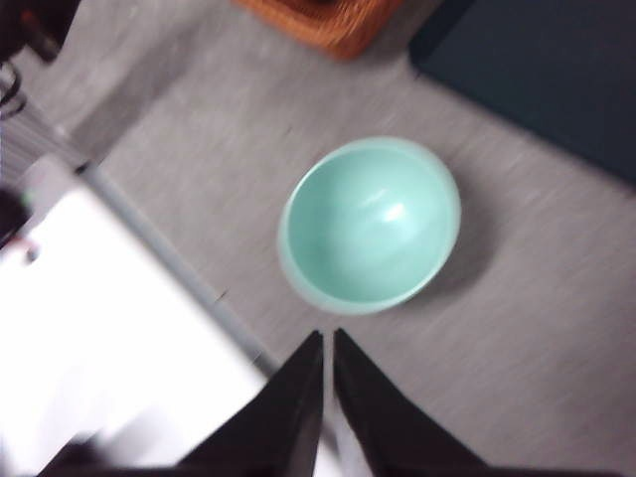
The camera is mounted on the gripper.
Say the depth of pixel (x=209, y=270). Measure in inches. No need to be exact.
15 in
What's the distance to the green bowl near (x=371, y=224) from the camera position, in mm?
354 mm
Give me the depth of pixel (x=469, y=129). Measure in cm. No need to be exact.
36 cm
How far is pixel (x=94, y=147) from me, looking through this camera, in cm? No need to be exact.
49 cm
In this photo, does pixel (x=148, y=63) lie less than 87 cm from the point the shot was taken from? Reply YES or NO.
YES
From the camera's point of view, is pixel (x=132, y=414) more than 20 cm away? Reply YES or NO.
YES
